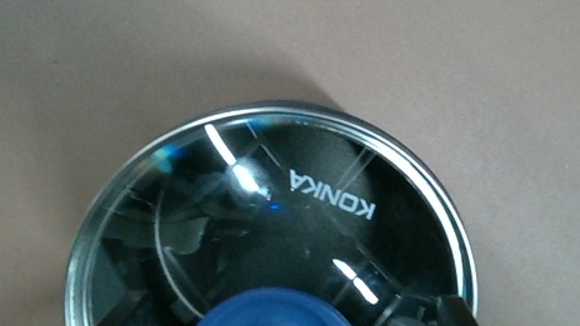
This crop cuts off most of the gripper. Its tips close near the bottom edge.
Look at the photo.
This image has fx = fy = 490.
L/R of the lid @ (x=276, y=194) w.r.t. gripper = Left.
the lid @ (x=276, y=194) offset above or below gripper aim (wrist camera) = 3 centimeters up.
